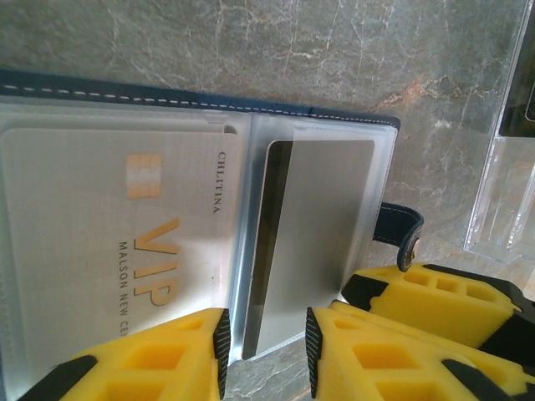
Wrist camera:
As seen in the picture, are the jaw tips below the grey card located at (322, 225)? Yes.
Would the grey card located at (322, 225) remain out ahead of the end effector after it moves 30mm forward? Yes.
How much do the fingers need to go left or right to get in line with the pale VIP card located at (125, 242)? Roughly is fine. 4cm left.
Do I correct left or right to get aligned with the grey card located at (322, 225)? Right.
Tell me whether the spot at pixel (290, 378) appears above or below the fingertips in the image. Below.
